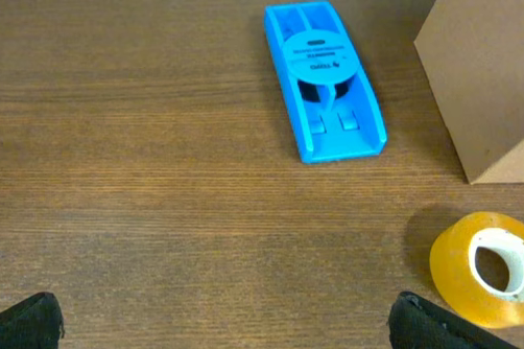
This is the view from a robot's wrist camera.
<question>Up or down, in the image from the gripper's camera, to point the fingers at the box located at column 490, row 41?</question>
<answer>Looks like up.</answer>
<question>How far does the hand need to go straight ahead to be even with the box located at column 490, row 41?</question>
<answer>Around 6 in forward.</answer>
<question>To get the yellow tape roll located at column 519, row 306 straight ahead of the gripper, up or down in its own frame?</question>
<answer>For pointing at the yellow tape roll located at column 519, row 306, the required vertical shift in the gripper's own frame is down.</answer>
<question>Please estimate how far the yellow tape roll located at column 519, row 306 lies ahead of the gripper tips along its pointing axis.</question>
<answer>Looks like 2 in.</answer>
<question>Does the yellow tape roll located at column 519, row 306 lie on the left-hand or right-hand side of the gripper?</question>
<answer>It's right for the yellow tape roll located at column 519, row 306.</answer>
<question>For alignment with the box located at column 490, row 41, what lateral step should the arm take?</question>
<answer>Something like 6 in right.</answer>
